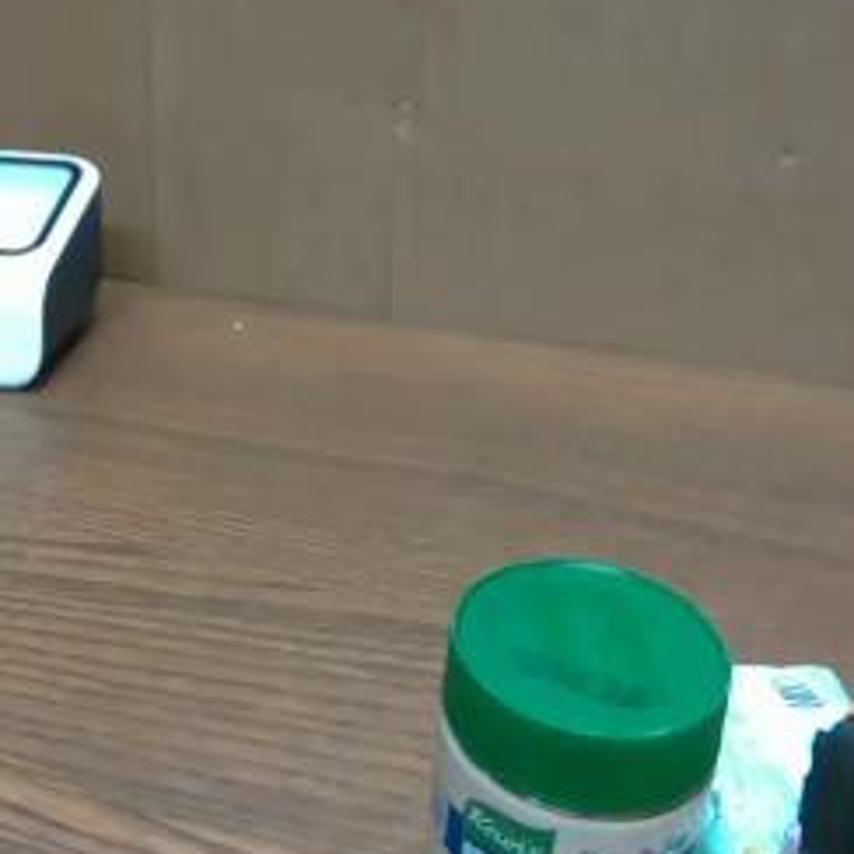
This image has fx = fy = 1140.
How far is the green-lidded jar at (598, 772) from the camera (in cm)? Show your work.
Physical size ≈ 6.0 cm
Opposite edges: (439, 761), (708, 781)
Size in the image = sqrt((708 - 439)^2 + (781 - 761)^2) = 270 px
Distance = focal length * physical size / size in the image = 1140 * 6.0 / 270 = 25.3 cm
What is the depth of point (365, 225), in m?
0.638
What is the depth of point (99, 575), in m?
0.430
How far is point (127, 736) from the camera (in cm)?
35.3
